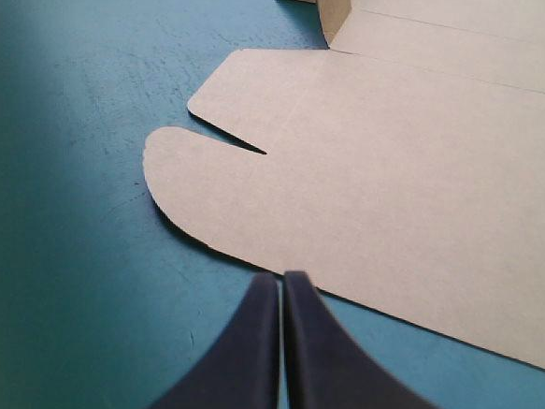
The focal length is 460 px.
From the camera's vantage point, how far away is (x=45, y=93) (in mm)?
444

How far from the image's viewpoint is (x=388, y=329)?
0.285 metres

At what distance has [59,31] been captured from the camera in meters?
0.520

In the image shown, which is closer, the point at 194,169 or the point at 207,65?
the point at 194,169

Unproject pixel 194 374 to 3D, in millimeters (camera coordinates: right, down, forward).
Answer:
(-12, 27, 75)

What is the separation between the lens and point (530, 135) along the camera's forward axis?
1.324 feet

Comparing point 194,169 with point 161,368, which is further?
point 194,169

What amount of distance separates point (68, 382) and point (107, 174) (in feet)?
0.537

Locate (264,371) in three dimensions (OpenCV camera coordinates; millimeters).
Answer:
(-1, 27, 75)

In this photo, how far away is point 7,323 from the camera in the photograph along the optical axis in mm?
289

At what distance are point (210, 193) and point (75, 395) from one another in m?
0.161

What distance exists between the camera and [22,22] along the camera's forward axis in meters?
0.533

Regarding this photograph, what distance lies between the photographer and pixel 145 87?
0.450 m

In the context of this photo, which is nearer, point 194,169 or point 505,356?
point 505,356

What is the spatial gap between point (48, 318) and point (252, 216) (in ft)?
0.482

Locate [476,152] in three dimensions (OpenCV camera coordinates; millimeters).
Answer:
(172, -44, 389)

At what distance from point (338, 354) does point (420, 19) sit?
54.7 centimetres

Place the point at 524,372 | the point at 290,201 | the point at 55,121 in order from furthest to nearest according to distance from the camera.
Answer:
the point at 55,121
the point at 290,201
the point at 524,372

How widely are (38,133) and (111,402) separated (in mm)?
252

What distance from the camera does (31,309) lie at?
29.5 centimetres

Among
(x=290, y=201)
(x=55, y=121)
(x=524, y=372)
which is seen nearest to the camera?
(x=524, y=372)

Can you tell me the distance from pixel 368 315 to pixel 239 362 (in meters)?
0.227

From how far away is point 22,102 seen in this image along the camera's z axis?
434mm
